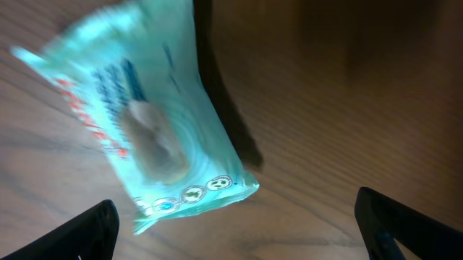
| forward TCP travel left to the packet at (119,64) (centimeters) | 2.8 |
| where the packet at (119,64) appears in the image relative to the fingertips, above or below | above |
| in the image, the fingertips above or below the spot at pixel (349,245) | above |
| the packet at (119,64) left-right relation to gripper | left |
